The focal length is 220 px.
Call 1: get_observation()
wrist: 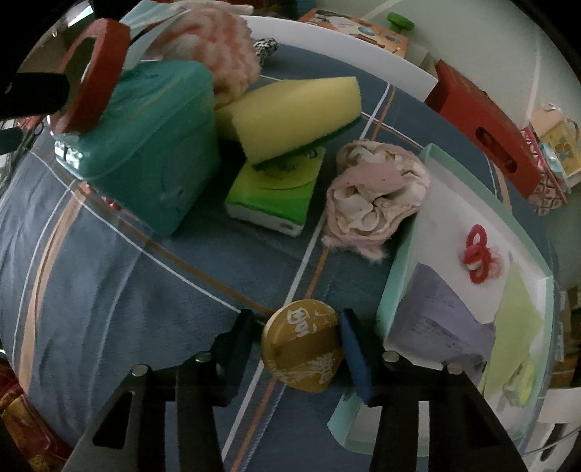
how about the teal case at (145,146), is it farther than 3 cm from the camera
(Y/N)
Y.
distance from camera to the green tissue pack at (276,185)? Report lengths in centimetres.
Approx. 12.2 cm.
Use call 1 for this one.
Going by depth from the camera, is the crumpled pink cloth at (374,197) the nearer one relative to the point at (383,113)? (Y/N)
Y.
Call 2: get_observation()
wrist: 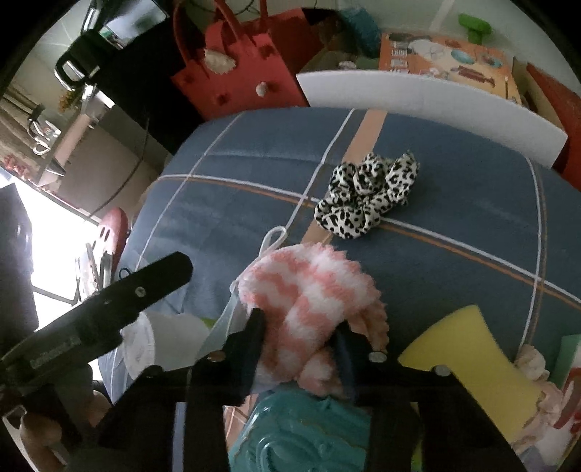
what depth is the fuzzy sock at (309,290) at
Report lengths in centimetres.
Approx. 10.9 cm.
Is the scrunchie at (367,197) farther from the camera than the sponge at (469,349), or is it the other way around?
The scrunchie.
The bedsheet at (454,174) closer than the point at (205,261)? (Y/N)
Y.
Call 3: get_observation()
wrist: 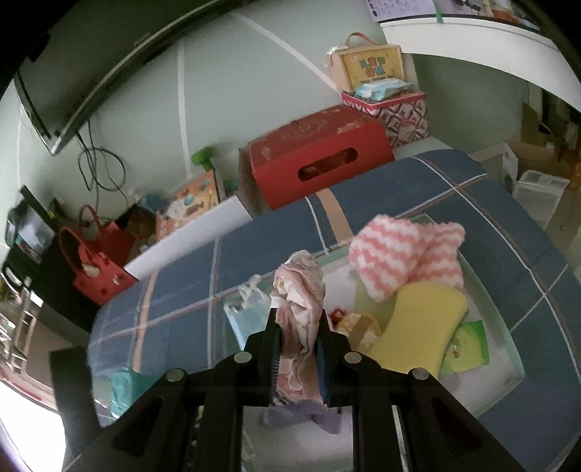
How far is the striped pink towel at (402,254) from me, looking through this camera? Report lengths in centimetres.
Approx. 18.7 cm.
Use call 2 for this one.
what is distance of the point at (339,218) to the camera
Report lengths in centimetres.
Approx. 16.5 cm.
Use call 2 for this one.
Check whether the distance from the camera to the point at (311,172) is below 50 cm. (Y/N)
Y.
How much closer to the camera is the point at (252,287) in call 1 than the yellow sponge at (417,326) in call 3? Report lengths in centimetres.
3.8 cm.
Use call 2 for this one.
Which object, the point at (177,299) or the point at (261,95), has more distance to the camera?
The point at (261,95).
